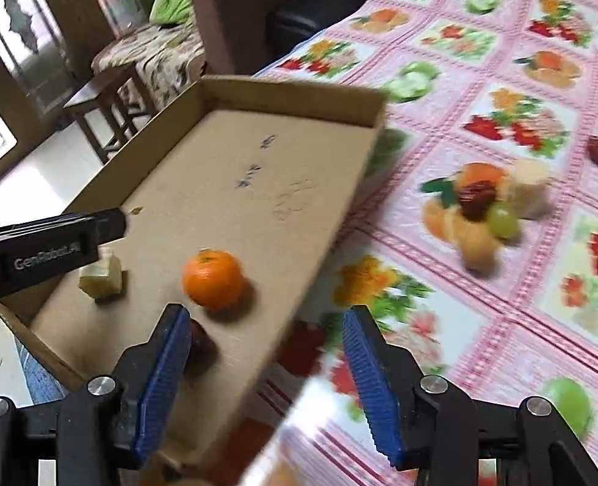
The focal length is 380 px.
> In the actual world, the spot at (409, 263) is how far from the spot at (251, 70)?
approximately 139.6 cm
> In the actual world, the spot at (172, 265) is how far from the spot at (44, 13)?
approximately 307.4 cm
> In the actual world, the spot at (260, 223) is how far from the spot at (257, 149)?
approximately 8.8 cm
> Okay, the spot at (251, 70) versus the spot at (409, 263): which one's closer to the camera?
the spot at (409, 263)
